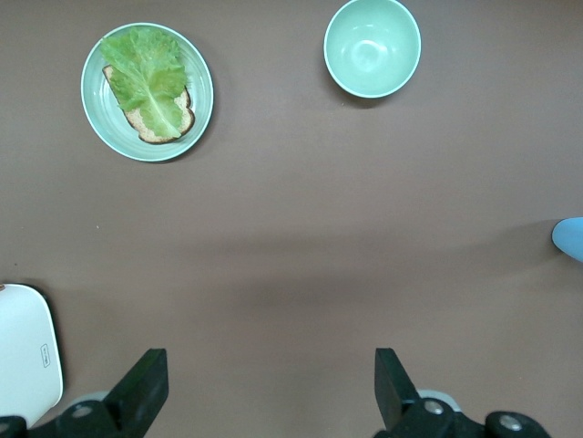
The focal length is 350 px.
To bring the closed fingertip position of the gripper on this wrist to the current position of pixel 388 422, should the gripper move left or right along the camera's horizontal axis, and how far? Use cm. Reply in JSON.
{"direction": "right", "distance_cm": 4.4}

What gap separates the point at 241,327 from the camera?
0.61m

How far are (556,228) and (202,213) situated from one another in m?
0.58

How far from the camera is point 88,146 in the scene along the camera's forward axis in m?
0.56

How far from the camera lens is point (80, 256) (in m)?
0.59

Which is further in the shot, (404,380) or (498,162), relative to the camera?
(498,162)

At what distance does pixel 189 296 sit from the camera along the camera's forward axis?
60.4 centimetres

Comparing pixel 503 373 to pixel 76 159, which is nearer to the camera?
pixel 76 159

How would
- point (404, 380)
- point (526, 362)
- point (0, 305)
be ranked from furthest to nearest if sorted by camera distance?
point (526, 362) > point (0, 305) > point (404, 380)

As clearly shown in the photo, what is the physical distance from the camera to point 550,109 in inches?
21.55

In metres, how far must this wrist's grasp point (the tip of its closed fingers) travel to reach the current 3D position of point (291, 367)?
0.50

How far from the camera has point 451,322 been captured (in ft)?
1.99

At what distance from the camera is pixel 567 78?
0.54m

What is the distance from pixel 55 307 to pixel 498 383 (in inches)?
31.31

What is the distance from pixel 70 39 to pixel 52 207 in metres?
0.27

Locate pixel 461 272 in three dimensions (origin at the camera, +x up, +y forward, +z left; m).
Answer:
(-0.083, 0.592, -0.281)

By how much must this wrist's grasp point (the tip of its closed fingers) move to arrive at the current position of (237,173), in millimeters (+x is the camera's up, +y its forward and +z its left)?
(141, 405, 82)

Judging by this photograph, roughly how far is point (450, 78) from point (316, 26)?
220 mm

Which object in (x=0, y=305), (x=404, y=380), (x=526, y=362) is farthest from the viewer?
(x=526, y=362)

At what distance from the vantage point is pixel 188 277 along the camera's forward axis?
0.60 m

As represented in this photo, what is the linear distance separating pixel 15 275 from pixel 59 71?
349 millimetres

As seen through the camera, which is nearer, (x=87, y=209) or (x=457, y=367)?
(x=87, y=209)

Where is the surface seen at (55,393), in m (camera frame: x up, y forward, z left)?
(-0.294, 0.603, 0.412)

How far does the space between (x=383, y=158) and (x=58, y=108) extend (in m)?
0.52

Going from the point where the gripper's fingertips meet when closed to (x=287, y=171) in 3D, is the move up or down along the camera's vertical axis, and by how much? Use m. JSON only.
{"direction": "up", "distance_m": 0.145}

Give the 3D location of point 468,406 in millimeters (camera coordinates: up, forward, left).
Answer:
(-332, 633, -315)

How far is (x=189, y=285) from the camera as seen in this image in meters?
0.60
